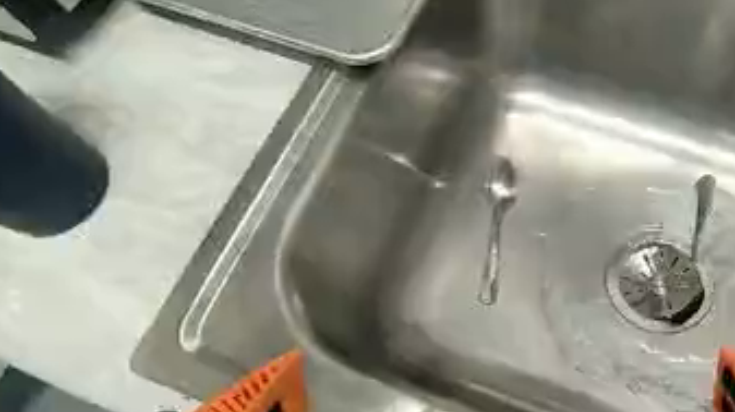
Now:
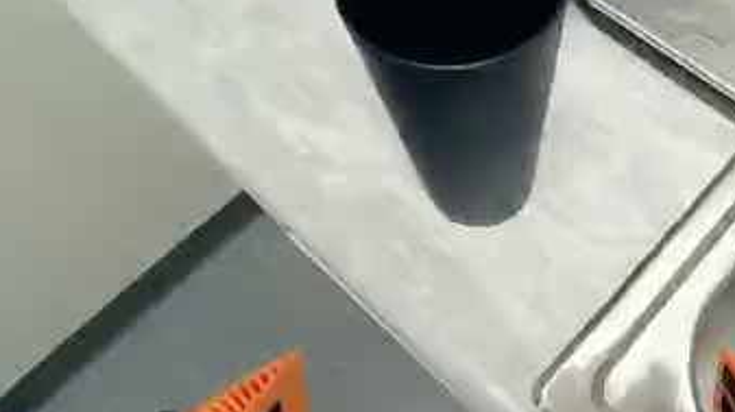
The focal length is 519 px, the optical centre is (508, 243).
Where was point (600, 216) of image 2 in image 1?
[178, 183]
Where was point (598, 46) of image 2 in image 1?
[159, 35]
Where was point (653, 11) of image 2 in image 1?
out of view
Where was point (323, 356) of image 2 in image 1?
out of view
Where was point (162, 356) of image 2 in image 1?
out of view
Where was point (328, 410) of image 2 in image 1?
out of view
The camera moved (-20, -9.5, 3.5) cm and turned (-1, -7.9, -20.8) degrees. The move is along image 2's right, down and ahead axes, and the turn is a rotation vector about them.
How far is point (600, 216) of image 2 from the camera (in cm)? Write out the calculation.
Same point in image 1: (178, 183)
Lens distortion: small
Corrected for the turn = (178, 183) rotated by (1, 7.9, 20.8) degrees = (309, 85)
Shift in x = 309 - 600 = -291 px
Pixels from centre = 309 - 508 = -199 px
Depth = (focal length · move right - pixels from centre · move ahead) / shift = (519 · (-20) - (-199) · 3.5) / (-291) = (-10380 - (-696.5)) / (-291) = -9683.5 / (-291) = 33.3 cm
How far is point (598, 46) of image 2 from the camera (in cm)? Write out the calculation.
Same point in image 1: (159, 35)
Lens distortion: small
Corrected for the turn = (159, 35) rotated by (1, 7.9, 20.8) degrees = (340, -53)
Shift in x = 340 - 598 = -258 px
Pixels from centre = 340 - 508 = -168 px
Depth = (focal length · move right - pixels from centre · move ahead) / shift = (519 · (-20) - (-168) · 3.5) / (-258) = (-10380 - (-588)) / (-258) = -9792 / (-258) = 38.0 cm
